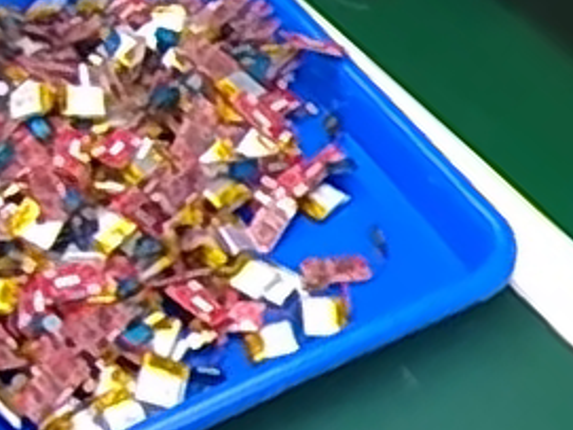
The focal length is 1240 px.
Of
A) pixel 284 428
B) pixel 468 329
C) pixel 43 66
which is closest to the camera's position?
pixel 284 428

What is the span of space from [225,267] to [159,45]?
5.80 inches

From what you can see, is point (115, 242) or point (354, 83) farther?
point (354, 83)

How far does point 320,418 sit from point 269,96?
19.3cm

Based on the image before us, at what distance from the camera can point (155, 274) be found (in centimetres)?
54.5

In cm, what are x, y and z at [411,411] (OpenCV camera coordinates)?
(5.1, 8.0, 51.7)

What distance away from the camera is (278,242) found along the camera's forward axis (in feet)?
1.887

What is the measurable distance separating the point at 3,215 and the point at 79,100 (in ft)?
0.250

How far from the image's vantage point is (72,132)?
58.5 centimetres

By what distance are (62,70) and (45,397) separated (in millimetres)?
182

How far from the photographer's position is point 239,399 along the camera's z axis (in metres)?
0.496

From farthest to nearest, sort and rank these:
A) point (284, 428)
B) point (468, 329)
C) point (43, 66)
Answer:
point (43, 66) → point (468, 329) → point (284, 428)

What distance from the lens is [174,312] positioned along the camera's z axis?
53.6 cm

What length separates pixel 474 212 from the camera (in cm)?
55.7

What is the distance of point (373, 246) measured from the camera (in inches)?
22.49

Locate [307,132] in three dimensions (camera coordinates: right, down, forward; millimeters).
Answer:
(11, -42, 625)

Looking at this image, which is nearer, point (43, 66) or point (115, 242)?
point (115, 242)

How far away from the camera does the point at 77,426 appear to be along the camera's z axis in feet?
1.650

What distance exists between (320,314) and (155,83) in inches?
6.27

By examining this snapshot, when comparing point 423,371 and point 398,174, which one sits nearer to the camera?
point 423,371

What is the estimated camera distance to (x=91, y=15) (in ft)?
2.206

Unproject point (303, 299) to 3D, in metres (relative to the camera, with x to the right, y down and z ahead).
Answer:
(0.007, 0.037, 0.546)

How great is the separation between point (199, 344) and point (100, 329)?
0.150 ft
